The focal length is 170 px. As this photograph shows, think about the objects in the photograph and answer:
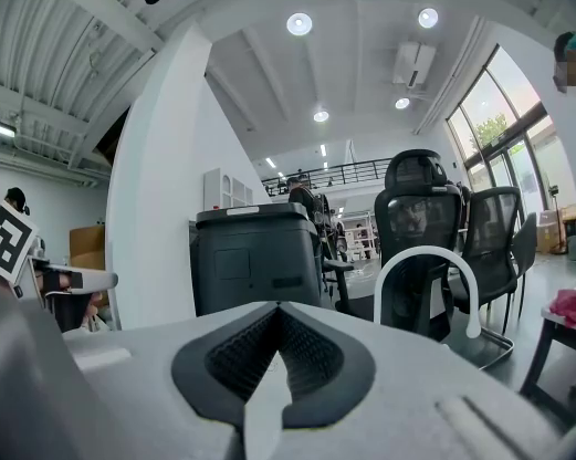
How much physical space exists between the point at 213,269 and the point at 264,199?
325.3cm

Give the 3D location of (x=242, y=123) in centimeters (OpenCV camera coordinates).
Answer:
(-153.7, -365.1, 499.6)

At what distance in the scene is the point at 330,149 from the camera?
5.488 meters

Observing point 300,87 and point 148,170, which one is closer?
point 148,170

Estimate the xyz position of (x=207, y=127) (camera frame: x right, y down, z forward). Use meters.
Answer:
(-1.175, -1.492, 2.052)

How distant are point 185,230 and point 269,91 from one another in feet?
17.238

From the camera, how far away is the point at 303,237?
28.21 inches

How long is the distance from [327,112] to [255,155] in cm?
298.1

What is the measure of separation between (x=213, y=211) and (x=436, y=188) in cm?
86.8

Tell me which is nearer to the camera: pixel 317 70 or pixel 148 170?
pixel 148 170

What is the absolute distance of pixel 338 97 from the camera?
4.145m

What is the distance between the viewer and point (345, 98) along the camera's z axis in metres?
4.156

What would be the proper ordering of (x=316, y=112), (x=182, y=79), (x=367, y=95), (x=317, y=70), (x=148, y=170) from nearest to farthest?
(x=148, y=170) → (x=182, y=79) → (x=317, y=70) → (x=367, y=95) → (x=316, y=112)

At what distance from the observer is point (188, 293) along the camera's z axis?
0.592 metres

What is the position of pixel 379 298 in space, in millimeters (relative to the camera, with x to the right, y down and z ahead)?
(205, 153, 337)

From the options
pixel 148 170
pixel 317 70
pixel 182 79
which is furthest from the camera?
pixel 317 70

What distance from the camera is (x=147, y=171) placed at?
451 millimetres

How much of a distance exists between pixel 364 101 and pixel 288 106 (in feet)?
7.903

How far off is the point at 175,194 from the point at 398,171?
2.910 feet

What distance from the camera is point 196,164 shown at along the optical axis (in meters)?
1.811

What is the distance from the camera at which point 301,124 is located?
16.603 ft

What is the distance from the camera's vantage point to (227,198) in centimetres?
206.3

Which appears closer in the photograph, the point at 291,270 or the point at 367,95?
the point at 291,270
